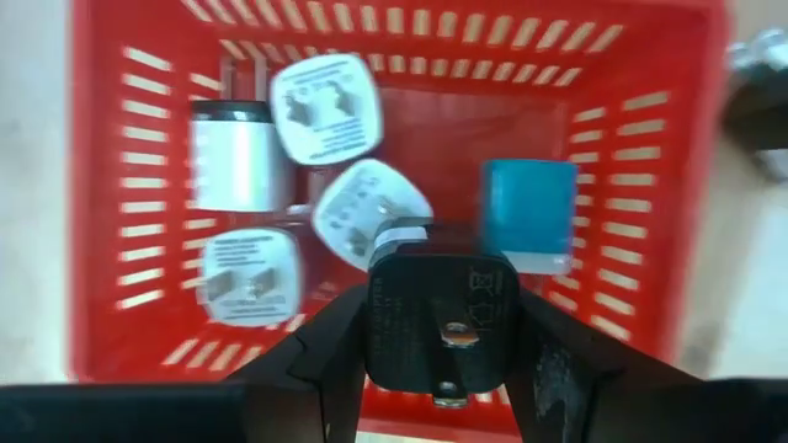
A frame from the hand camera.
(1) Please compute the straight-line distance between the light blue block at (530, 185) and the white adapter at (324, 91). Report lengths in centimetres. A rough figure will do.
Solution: Approx. 7 centimetres.
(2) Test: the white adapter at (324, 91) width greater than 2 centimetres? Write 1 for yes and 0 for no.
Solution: 1
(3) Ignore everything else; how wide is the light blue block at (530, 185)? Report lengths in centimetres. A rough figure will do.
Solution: Approx. 3 centimetres.
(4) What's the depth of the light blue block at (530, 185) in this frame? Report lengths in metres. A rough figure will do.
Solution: Approx. 0.12 metres.
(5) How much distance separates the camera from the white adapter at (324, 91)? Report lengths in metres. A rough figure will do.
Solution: Approx. 0.11 metres.
